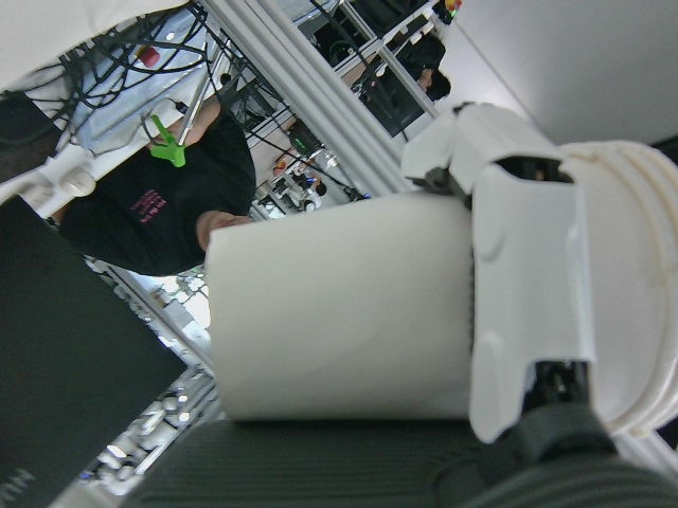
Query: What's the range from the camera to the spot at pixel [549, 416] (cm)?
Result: 7.4
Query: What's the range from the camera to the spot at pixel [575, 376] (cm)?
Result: 7.9
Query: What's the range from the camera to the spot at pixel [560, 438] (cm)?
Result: 7.1
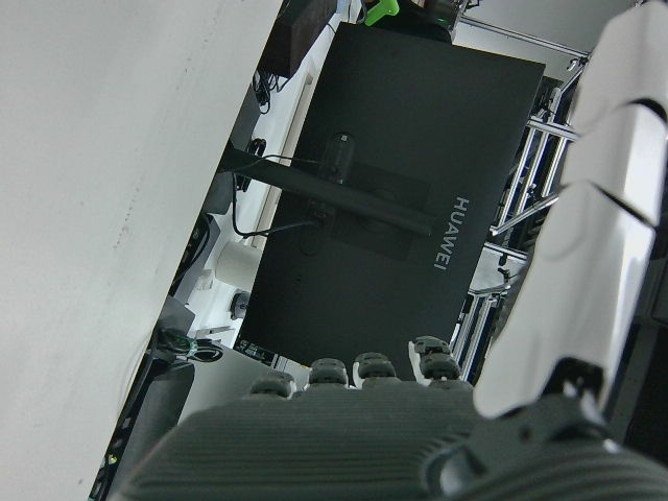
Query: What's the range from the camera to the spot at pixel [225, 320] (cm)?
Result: 106.3
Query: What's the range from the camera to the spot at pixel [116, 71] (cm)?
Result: 33.5
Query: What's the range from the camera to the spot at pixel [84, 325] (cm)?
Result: 40.1
